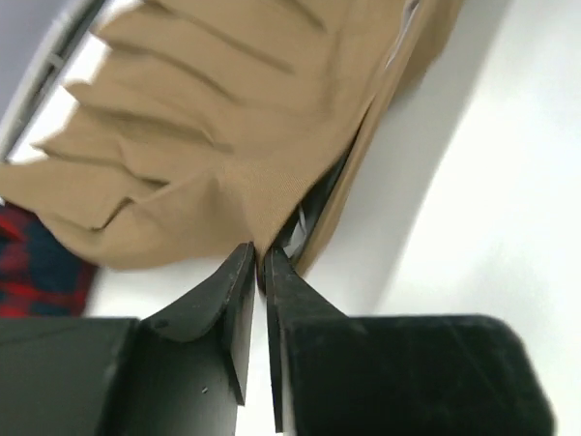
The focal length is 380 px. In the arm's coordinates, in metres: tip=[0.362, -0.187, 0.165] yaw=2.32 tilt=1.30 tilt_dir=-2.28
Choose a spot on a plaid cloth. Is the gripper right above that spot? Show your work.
Plaid cloth: at (18, 274)
Where the gripper would land: (341, 300)
Offset right in the picture ~ -0.278 m
Offset up in the picture ~ 0.032 m
Picture right, in the arm's axes = (cos(yaw), sin(yaw)) = (cos(2.32), sin(2.32)) = (-0.681, 0.732)
Picture up, in the arm's axes = (-sin(yaw), cos(yaw)) = (-0.732, -0.681)
Move = offset right * picture right + offset up * picture up = -0.278 * (-0.681, 0.732) + 0.032 * (-0.732, -0.681) = (0.166, -0.225) m
New position = tip + move = (0.362, -0.187) + (0.166, -0.225) = (0.528, -0.412) m
Length of the move = sqrt(0.166**2 + (-0.225)**2) = 0.280 m
Lined up (within 0.02 m)? 0.280 >= 0.02, so no
